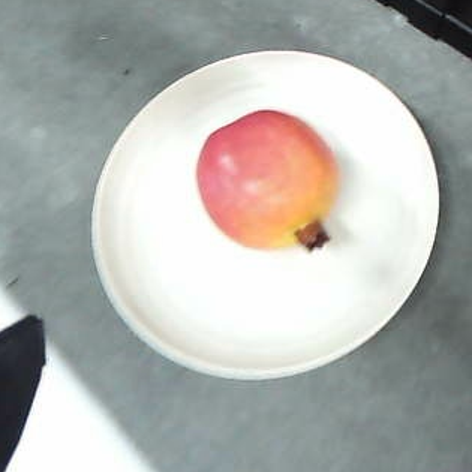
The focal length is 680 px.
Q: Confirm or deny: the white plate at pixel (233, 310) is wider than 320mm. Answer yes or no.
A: no
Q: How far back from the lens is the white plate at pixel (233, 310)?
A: 38.6cm.
